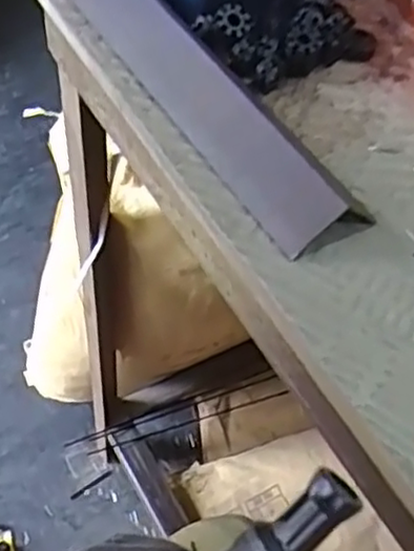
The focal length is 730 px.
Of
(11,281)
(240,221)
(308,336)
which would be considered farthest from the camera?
(11,281)

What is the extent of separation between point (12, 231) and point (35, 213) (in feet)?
0.198

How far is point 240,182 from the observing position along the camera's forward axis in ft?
1.177

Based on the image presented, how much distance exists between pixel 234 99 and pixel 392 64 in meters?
0.119

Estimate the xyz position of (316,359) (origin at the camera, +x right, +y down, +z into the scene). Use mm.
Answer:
(46, 35, 307)

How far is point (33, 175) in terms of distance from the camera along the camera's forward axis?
144.8cm

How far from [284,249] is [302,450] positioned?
2.358 ft

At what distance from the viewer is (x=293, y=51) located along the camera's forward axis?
1.301 ft

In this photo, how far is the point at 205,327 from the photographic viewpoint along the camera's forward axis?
84.2 centimetres

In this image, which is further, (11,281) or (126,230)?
(11,281)

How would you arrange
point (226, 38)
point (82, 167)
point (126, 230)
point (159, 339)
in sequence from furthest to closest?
point (159, 339)
point (126, 230)
point (82, 167)
point (226, 38)

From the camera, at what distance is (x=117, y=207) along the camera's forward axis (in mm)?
679

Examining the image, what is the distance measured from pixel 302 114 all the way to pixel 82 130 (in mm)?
201

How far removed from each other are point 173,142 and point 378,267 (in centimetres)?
12.0

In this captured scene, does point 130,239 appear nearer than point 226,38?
No

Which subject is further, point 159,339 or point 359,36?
point 159,339

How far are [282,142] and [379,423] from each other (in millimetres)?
137

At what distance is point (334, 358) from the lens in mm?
308

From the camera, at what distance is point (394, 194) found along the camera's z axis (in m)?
0.370

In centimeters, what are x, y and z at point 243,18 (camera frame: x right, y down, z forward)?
(1.9, -13.9, 40.3)

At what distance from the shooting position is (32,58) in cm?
160.0

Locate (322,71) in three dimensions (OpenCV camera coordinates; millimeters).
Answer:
(64, -113, 418)

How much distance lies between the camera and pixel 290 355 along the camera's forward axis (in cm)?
35.8
